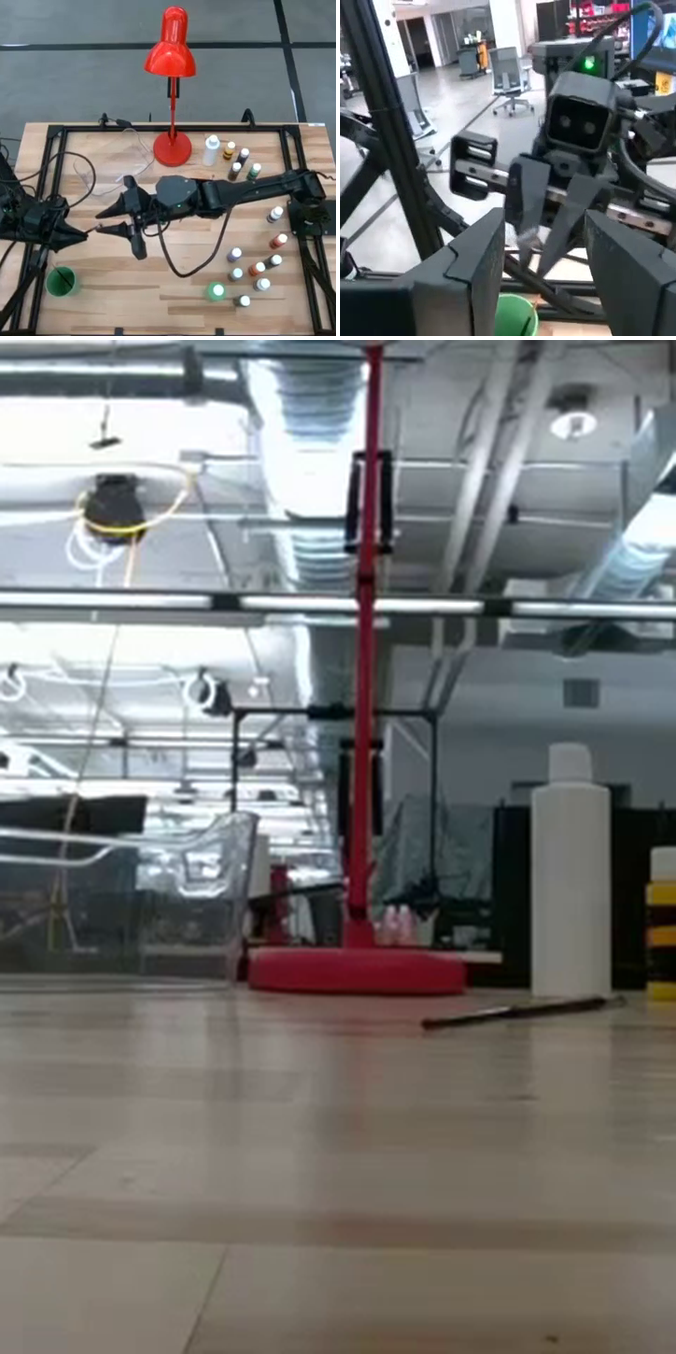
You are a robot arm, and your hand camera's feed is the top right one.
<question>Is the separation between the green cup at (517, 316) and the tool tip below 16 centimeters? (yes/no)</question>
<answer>no</answer>
